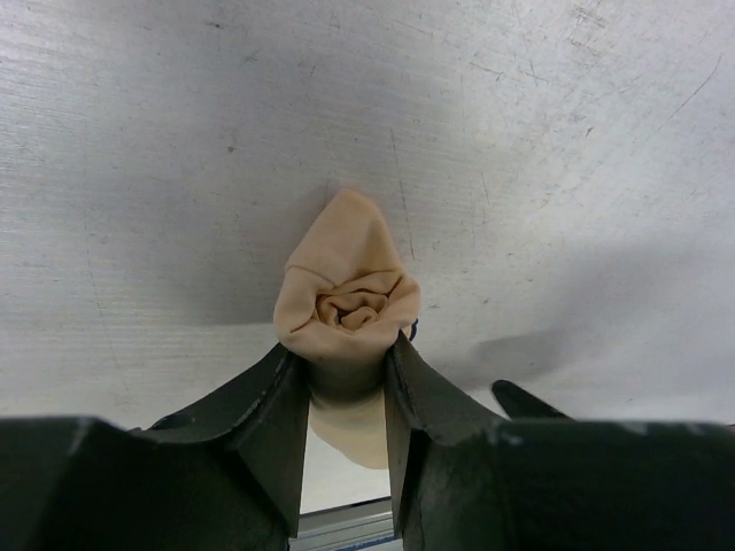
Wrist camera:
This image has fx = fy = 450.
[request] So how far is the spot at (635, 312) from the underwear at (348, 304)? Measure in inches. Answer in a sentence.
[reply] The underwear at (348, 304) lies at a distance from the spot at (635, 312) of about 7 in.
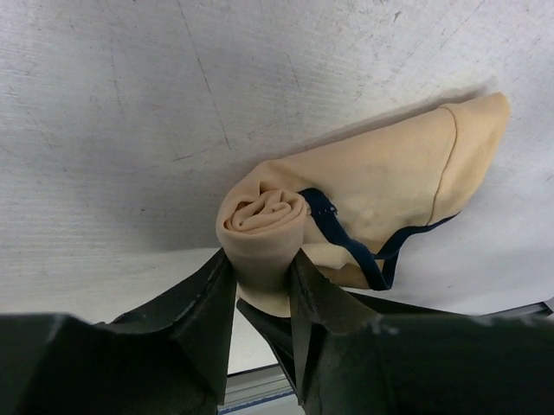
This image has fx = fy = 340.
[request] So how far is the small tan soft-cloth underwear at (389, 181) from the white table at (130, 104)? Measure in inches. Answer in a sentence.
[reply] The white table at (130, 104) lies at a distance from the small tan soft-cloth underwear at (389, 181) of about 4 in.
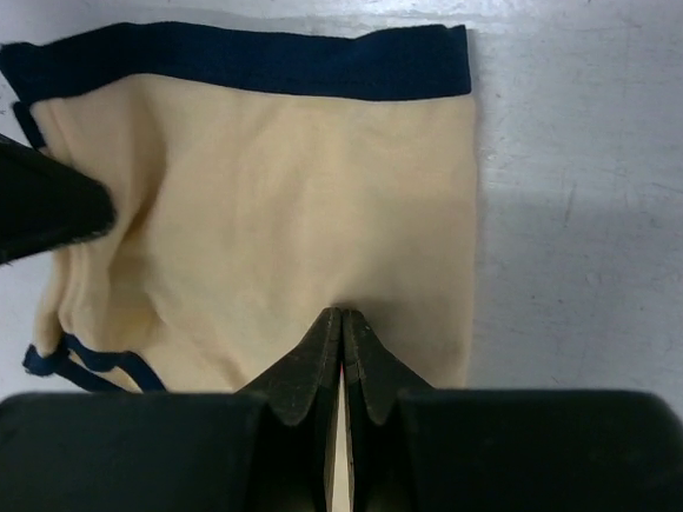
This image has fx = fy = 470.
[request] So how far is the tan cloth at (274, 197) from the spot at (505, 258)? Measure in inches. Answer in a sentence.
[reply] The spot at (505, 258) lies at a distance from the tan cloth at (274, 197) of about 3 in.
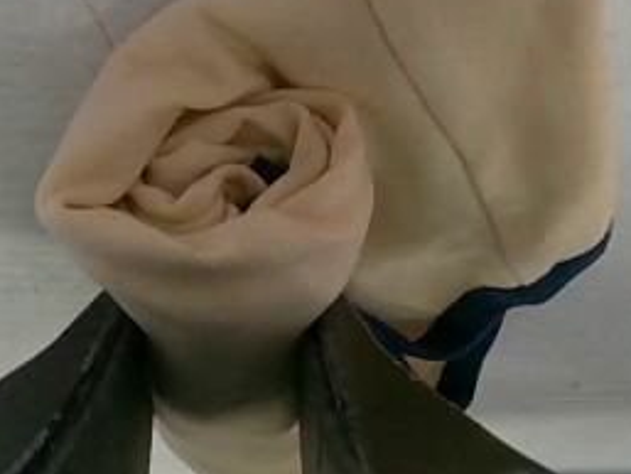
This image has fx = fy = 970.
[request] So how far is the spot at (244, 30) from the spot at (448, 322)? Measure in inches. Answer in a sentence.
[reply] The spot at (448, 322) lies at a distance from the spot at (244, 30) of about 3 in.
